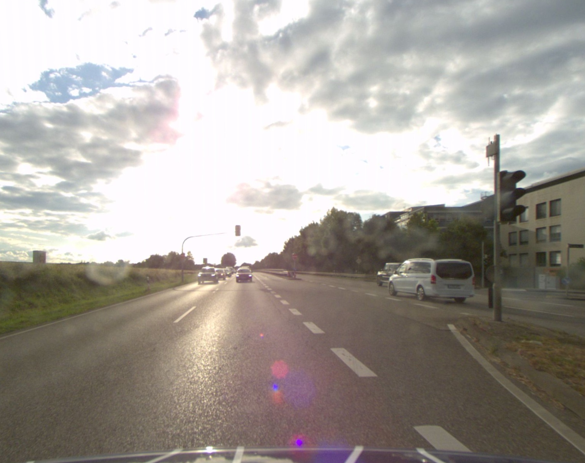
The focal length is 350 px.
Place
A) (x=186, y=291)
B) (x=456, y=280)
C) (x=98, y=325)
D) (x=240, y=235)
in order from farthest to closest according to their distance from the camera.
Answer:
1. (x=240, y=235)
2. (x=186, y=291)
3. (x=456, y=280)
4. (x=98, y=325)

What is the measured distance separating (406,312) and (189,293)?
1369cm

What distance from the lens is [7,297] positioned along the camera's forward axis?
13.3m

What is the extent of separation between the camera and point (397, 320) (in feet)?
34.9

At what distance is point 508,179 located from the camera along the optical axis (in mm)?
8745

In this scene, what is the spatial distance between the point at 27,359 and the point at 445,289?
14.2 meters

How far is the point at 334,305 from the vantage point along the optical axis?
14.6 metres

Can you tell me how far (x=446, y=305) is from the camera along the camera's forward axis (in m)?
14.6

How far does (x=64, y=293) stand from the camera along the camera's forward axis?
17.7 metres

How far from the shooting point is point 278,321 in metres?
10.5

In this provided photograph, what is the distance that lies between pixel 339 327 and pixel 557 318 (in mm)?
8363

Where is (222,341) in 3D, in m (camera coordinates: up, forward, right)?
(-2.45, 7.45, -1.59)

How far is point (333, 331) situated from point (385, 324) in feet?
5.79

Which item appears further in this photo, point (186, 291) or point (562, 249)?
point (562, 249)

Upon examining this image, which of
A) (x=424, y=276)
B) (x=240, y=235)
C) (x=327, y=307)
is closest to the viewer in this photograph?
(x=327, y=307)

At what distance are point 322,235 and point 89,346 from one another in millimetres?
68298

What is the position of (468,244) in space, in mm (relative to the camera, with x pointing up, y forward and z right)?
(-2169, 53127, 23842)

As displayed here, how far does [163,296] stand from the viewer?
64.7ft

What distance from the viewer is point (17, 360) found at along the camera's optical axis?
574 centimetres

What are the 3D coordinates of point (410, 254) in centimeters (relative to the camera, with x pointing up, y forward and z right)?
(-386, 5837, 1782)

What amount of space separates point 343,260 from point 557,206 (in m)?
31.3

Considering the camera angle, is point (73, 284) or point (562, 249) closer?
point (73, 284)

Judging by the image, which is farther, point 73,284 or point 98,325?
point 73,284
